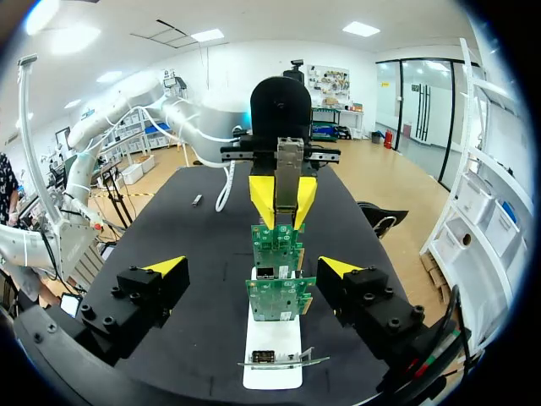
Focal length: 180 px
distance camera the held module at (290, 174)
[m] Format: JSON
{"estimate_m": 0.10}
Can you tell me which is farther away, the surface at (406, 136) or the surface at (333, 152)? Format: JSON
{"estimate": "surface at (406, 136)"}
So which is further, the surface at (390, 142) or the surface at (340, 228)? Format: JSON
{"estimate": "surface at (390, 142)"}
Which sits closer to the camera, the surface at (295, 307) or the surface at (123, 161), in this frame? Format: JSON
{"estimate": "surface at (295, 307)"}
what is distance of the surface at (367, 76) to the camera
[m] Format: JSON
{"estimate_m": 3.17}
